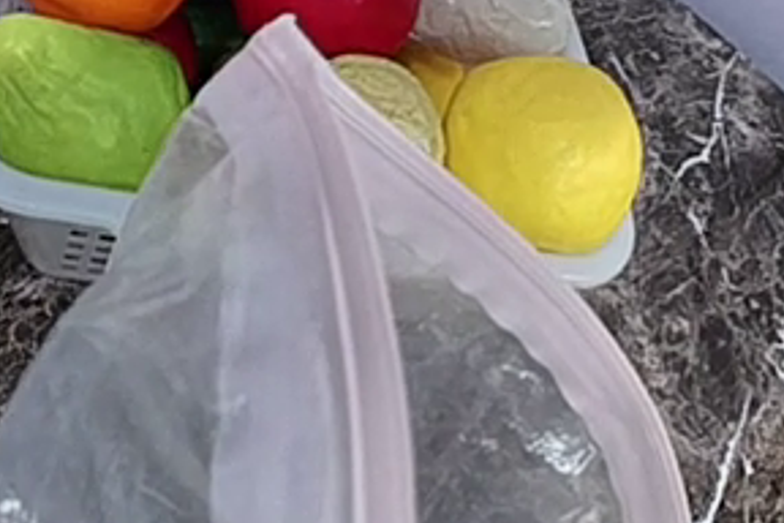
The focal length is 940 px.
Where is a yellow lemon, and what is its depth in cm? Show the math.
Pixel: (543, 129)
Edge pixels: (472, 72), (628, 213)
Size in pixels = sqrt((628 - 472)^2 + (213 - 72)^2) = 210 px
Actual size ≈ 7.7 cm
Distance from the camera = focal length * actual size / size in pixels = 940 * 7.7 / 210 = 34.5 cm
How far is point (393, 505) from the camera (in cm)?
9.9
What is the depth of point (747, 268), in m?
0.554
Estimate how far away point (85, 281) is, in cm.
37.2
